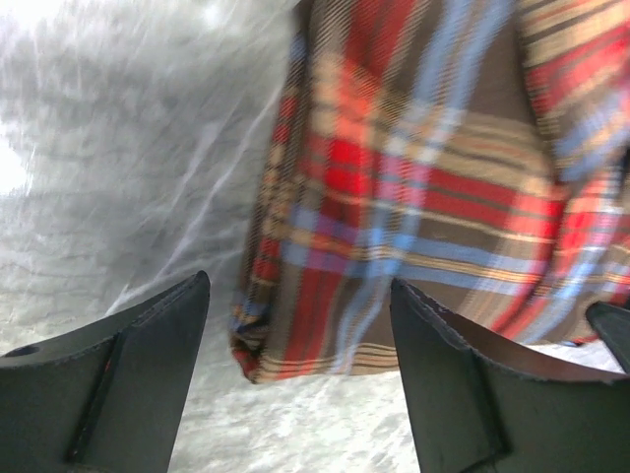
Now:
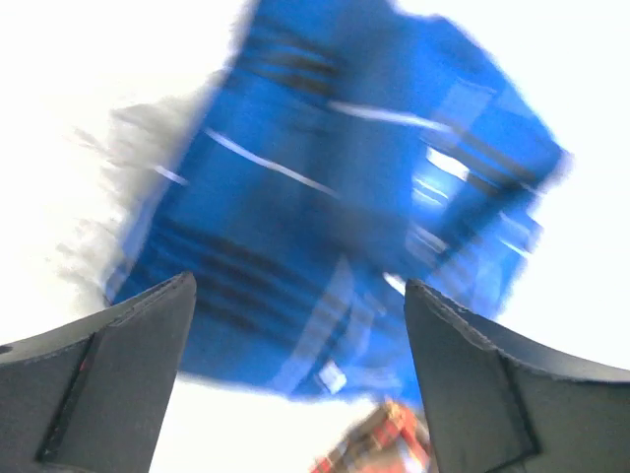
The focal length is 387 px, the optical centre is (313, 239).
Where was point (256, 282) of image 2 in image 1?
moved
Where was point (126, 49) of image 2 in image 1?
out of view
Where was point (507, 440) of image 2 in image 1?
on the gripper
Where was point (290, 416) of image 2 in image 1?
hidden
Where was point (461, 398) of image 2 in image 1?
on the gripper
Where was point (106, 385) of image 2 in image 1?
on the gripper
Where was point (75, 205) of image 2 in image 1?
out of view
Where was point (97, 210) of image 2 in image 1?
out of view
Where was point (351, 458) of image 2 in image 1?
hidden
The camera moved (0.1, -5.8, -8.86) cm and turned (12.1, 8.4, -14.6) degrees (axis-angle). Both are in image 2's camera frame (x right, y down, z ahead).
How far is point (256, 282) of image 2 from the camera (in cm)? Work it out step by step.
Match in image 1: it moved, so can't triangulate
Estimated depth ≈ 20.3 cm
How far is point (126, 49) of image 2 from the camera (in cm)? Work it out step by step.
Match in image 1: out of view, so can't triangulate
Estimated depth ≈ 16.1 cm
